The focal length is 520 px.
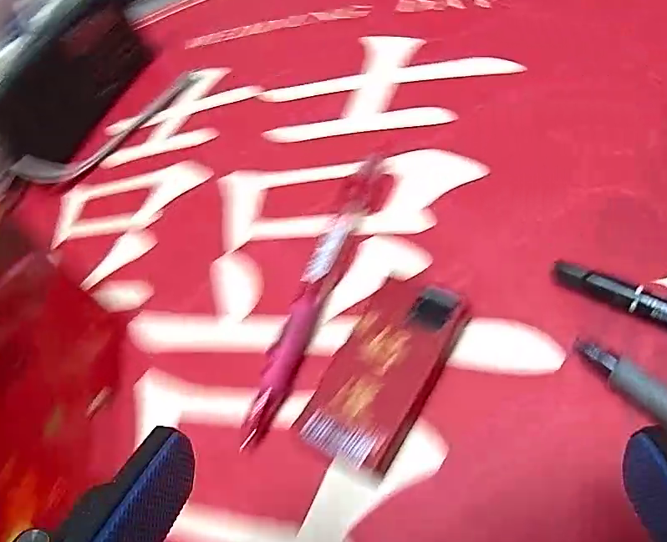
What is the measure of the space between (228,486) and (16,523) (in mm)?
82

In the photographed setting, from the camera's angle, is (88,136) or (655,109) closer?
(655,109)

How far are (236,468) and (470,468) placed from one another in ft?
0.276

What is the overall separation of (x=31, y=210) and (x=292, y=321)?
27.4cm

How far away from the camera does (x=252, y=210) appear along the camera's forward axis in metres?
0.246

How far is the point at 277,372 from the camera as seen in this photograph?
0.182 metres

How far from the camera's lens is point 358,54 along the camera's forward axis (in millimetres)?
295

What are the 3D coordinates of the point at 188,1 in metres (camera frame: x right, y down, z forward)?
(-0.160, -0.281, 0.472)

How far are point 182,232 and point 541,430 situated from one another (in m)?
0.194

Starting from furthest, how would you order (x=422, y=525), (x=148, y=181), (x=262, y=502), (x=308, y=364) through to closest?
(x=148, y=181) > (x=308, y=364) > (x=262, y=502) > (x=422, y=525)

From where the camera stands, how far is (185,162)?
0.958 ft

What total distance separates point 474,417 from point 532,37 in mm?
217

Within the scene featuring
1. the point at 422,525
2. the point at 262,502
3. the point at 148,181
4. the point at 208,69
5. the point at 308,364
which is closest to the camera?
the point at 422,525

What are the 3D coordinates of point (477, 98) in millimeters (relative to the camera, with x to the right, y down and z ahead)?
(70, -86, 238)

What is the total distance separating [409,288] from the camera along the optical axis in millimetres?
179

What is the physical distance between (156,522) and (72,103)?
0.351 meters

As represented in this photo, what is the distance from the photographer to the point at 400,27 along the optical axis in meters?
0.300

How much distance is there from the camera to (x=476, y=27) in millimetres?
276

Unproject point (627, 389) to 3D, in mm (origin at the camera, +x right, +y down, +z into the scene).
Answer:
(89, 37, 136)

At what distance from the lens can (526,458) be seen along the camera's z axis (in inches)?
5.64

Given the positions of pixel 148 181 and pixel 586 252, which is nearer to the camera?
pixel 586 252

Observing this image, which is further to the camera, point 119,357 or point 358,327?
point 119,357

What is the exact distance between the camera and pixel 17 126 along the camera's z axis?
0.309m
